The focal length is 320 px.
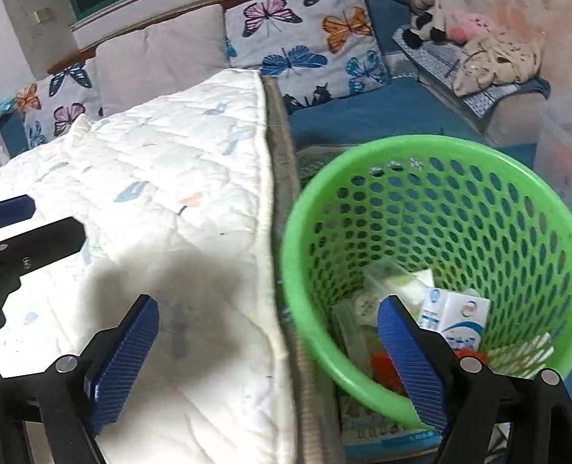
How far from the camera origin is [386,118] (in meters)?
0.929

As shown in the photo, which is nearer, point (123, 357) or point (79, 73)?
point (123, 357)

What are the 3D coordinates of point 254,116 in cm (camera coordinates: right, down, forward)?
(-4.3, -15.8, 41.1)

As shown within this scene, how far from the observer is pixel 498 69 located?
0.605 metres

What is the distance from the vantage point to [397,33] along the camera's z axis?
1.043 metres

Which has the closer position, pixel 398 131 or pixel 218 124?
pixel 218 124

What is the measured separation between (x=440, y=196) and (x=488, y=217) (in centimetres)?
6.3

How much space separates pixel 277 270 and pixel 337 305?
4.58 inches

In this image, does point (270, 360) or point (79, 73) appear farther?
point (79, 73)

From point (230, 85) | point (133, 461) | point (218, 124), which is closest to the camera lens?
point (133, 461)

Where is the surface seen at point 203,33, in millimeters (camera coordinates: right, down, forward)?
(-297, -729, 967)

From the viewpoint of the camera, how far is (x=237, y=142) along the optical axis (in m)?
0.365

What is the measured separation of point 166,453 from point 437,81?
1.202 m

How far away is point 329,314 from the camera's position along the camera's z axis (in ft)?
1.028

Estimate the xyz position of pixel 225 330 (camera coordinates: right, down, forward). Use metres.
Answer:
(-0.040, 0.066, 0.202)

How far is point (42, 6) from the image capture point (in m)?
1.089

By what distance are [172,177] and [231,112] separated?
6.02 inches

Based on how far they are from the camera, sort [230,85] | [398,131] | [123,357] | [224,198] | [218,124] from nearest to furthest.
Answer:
[123,357] → [224,198] → [218,124] → [230,85] → [398,131]

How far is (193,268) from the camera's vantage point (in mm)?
244

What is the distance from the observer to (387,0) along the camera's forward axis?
38.49 inches

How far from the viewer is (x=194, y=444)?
0.494 feet

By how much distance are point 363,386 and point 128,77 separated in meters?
1.292

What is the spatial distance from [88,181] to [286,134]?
29.4 cm
